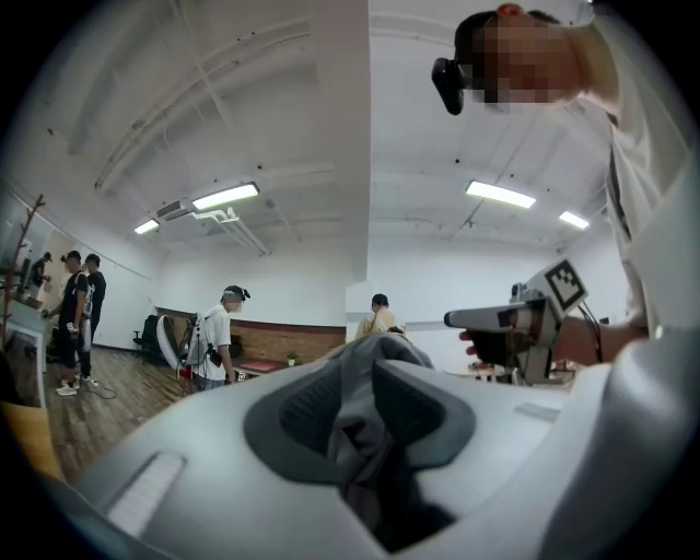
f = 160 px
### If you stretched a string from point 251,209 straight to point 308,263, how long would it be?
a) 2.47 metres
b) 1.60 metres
b) 1.60 metres

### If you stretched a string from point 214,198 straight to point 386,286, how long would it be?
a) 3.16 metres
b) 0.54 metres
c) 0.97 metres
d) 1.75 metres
a) 3.16 metres

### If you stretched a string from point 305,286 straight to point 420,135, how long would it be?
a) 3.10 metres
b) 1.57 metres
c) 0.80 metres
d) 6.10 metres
a) 3.10 metres

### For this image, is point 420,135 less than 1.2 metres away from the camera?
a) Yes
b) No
b) No

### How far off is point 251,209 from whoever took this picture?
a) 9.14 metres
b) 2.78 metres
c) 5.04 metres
b) 2.78 metres

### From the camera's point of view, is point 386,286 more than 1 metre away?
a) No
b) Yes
b) Yes

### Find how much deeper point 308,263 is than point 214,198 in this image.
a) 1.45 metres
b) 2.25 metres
a) 1.45 metres

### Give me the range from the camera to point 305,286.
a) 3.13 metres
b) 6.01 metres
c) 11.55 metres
a) 3.13 metres

